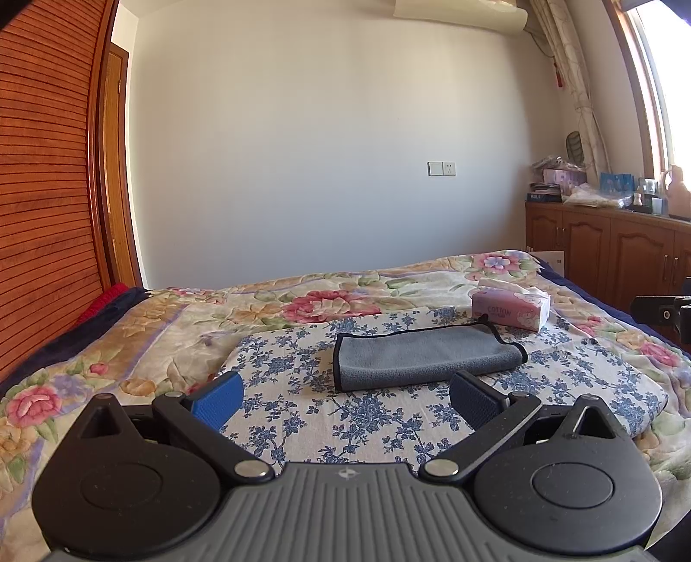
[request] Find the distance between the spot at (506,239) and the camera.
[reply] 182.5 cm.
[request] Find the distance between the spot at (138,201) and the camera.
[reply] 161.5 cm.
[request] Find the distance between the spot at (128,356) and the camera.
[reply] 55.8 cm.
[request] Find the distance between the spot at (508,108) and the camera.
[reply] 157.7 cm.
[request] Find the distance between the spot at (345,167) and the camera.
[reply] 166.6 cm.
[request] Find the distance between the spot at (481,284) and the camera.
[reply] 60.6 cm.
